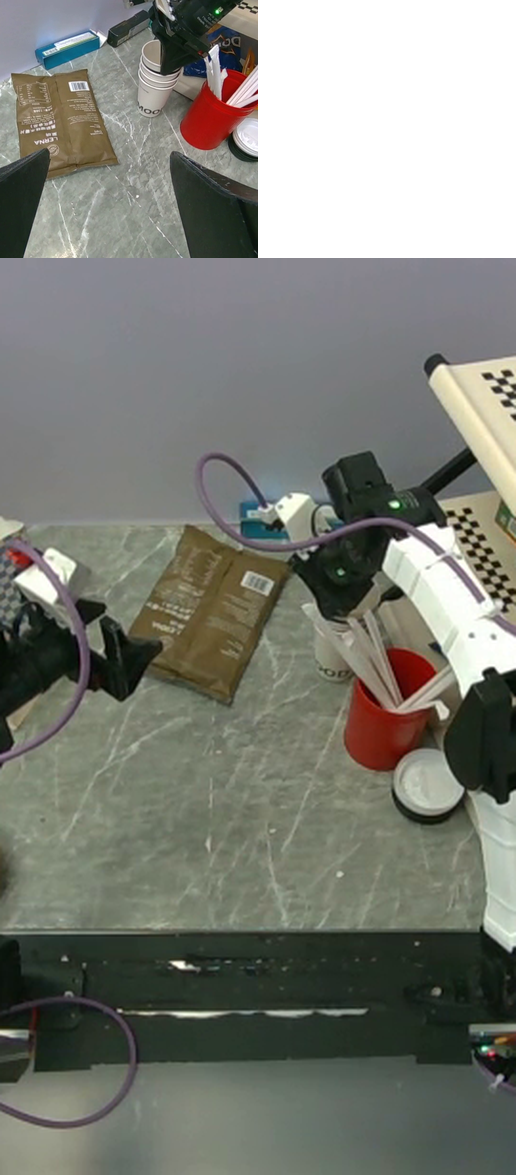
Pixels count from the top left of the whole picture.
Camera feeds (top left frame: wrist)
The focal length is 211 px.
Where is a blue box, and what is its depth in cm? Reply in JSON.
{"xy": [67, 48], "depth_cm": 59.3}
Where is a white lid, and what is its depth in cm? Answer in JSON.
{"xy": [254, 137], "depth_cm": 47.1}
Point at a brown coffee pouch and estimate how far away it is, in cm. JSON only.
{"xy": [61, 121], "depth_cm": 46.9}
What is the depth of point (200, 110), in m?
0.425
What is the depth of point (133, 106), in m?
0.546
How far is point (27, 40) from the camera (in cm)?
54.4
